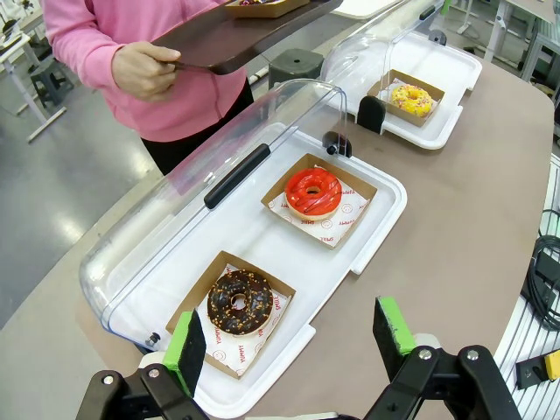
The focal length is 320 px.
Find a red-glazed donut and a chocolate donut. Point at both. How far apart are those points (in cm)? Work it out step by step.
Red-glazed donut: pixel (313, 190), depth ≈ 51.1 cm
Chocolate donut: pixel (241, 321), depth ≈ 40.3 cm
Difference in the image plane ≈ 21.0 cm
Depth difference = 51.1 - 40.3 = 10.8 cm
Total distance = √(difference in the image plane² + depth difference²) = √(21.0² + 10.8²) = 23.6 cm
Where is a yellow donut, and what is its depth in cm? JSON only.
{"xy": [413, 100], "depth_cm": 60.1}
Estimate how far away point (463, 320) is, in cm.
40.0
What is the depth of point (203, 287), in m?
0.450
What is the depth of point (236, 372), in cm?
38.7
